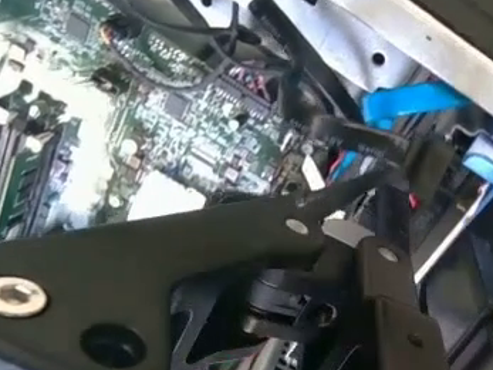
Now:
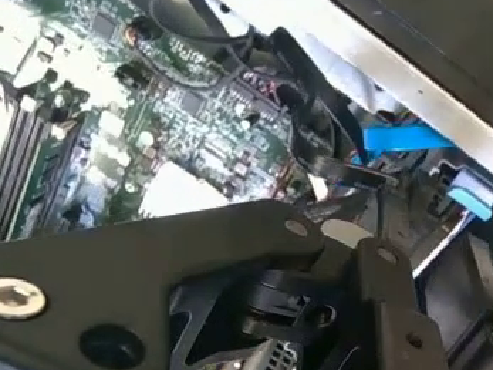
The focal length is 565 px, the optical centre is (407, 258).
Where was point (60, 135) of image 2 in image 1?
[36, 148]
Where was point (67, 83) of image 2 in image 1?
[42, 94]
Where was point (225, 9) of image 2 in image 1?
[207, 1]
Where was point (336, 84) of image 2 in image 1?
[330, 62]
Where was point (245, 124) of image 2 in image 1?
[233, 124]
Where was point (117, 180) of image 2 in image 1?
[100, 194]
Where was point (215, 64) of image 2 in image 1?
[198, 62]
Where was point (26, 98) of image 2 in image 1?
out of view
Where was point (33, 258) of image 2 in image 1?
on the gripper
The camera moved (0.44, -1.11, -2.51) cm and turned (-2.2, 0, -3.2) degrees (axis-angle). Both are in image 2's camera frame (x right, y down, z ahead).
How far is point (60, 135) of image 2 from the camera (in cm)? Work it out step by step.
In image 1: (36, 148)
Lens distortion: too large to triangulate
Depth ≈ 33.0 cm
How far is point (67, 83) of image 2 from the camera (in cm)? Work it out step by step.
In image 1: (42, 94)
Lens distortion: too large to triangulate
Depth ≈ 33.1 cm
